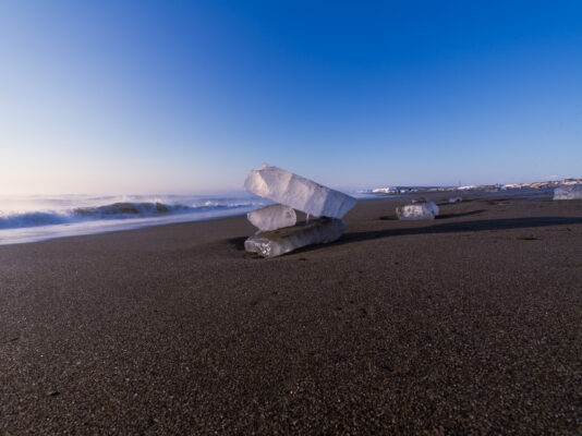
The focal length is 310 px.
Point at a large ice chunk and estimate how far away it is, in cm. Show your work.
Position in the image: (298, 192)
Edge pixels: (246, 177), (350, 208)
Size in pixels = sqrt((350 - 246)^2 + (208 - 177)^2) = 109 px
Actual size: about 45.0 cm
Distance = focal length * actual size / size in pixels = 310 * 45.0 / 109 = 128.0 cm
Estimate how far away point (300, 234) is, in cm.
133.7
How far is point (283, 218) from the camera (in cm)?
147.8
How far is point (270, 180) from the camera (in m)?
1.28
